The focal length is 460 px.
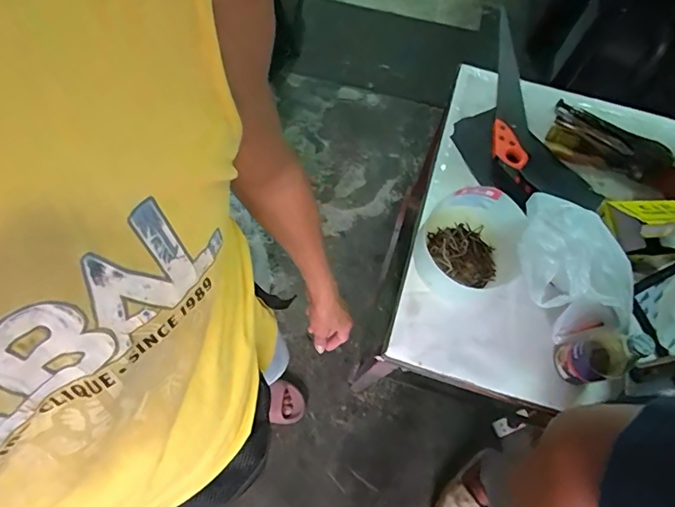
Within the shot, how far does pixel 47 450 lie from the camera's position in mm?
287

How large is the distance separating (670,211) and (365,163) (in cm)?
107.9

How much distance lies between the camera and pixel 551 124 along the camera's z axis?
0.870m

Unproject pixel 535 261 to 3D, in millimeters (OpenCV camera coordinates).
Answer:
(268, 11, 624)

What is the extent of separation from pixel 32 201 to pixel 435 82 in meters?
1.763

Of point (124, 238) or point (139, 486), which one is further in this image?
point (139, 486)

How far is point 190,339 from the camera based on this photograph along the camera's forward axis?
31.5cm

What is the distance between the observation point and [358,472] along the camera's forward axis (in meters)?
1.309

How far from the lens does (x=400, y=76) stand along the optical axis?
1777 mm

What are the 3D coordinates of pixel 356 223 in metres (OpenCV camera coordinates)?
(0.067, -0.106, 1.625)

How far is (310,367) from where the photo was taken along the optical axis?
56.74 inches

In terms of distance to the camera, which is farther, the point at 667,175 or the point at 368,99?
the point at 368,99

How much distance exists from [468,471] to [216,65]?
1310 millimetres

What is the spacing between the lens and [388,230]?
5.163 feet

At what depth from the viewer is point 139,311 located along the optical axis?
253mm

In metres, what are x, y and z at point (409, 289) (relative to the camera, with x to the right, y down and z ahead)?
(0.115, 0.057, 0.741)

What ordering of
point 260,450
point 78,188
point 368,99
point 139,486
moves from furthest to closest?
point 368,99
point 260,450
point 139,486
point 78,188

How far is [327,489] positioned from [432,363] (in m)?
0.793

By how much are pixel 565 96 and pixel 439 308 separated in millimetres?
494

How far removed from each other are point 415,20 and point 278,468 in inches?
70.94

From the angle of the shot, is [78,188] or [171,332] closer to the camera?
[78,188]

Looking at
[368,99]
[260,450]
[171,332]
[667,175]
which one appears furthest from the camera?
[368,99]

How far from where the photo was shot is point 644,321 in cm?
68.6
